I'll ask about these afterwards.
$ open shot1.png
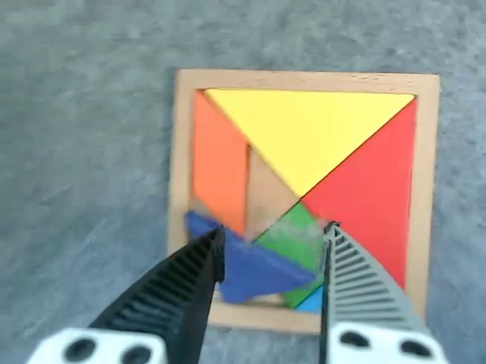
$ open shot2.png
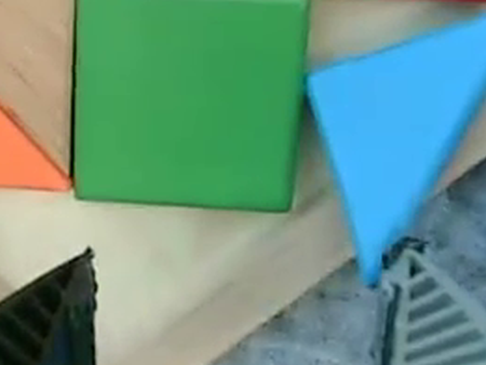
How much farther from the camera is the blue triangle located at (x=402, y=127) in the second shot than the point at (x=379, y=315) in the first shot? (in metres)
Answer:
0.046 metres
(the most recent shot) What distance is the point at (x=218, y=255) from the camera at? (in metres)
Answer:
0.147 metres
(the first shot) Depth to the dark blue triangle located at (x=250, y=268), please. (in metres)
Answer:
0.163 metres
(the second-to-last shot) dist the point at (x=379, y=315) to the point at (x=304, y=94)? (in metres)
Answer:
0.109 metres
